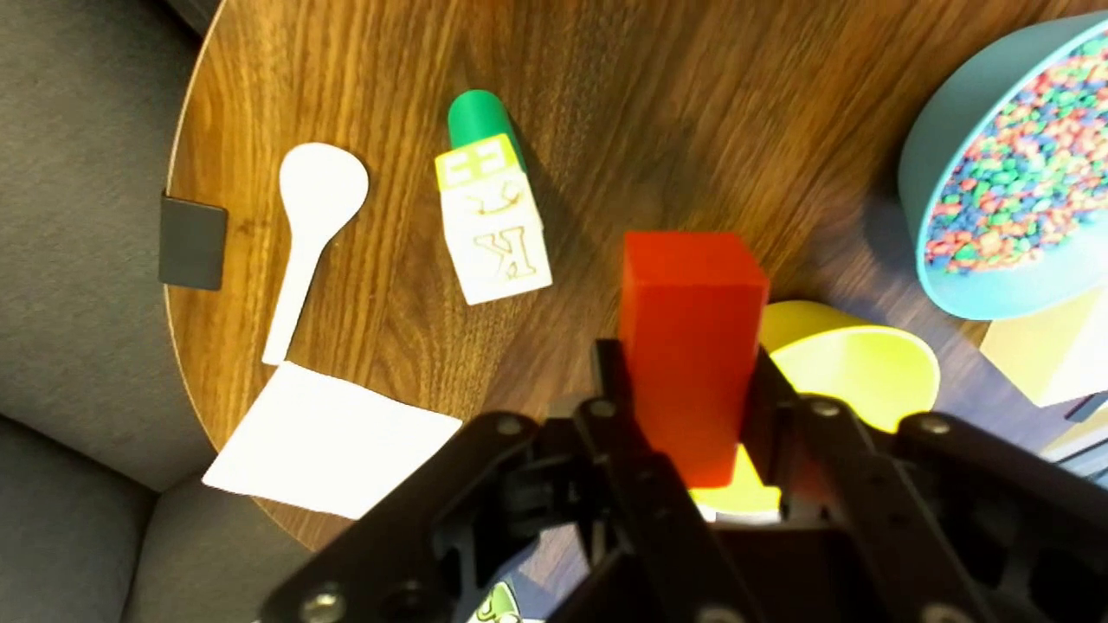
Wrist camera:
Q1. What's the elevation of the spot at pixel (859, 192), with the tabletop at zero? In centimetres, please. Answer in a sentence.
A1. Measured up from the tabletop, the spot at pixel (859, 192) is at 0.0 cm.

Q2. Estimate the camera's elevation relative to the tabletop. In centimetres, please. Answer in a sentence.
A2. The camera is 29.1 cm above the tabletop.

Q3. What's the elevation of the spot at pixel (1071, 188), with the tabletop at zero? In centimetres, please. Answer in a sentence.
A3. The spot at pixel (1071, 188) is 3.8 cm above the tabletop.

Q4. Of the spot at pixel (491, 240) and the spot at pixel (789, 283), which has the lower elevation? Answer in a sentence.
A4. The one that's lower is the spot at pixel (789, 283).

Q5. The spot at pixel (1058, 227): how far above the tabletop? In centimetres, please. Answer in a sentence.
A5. Relative to the tabletop, the height of the spot at pixel (1058, 227) is 4.0 cm.

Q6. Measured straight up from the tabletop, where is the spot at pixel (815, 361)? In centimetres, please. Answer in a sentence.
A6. Relative to the tabletop, the height of the spot at pixel (815, 361) is 1.5 cm.

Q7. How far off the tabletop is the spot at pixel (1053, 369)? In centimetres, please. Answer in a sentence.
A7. Measured up from the tabletop, the spot at pixel (1053, 369) is at 5.6 cm.

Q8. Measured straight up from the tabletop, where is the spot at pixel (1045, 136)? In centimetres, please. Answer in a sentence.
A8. Measured up from the tabletop, the spot at pixel (1045, 136) is at 3.6 cm.

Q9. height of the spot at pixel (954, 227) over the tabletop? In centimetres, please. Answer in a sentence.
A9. Relative to the tabletop, the height of the spot at pixel (954, 227) is 3.8 cm.

